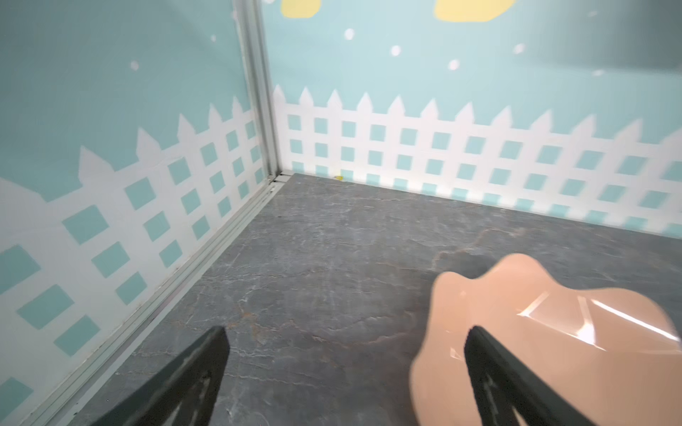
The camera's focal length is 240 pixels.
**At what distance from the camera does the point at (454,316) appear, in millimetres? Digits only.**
215

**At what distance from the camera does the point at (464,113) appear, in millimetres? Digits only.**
416

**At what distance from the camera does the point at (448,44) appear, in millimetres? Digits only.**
375

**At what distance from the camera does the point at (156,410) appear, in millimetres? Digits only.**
62

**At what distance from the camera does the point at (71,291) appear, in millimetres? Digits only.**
250

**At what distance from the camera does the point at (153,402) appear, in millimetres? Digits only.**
61

